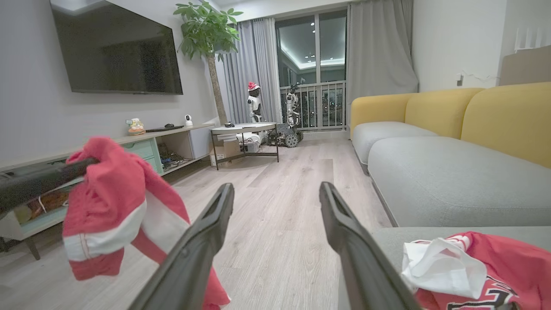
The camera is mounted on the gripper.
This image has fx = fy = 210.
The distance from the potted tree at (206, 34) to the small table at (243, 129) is 1.51 m.
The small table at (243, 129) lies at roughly 2.36 m from the camera.
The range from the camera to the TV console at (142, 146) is 1.72 m.
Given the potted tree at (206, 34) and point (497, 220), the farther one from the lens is the potted tree at (206, 34).
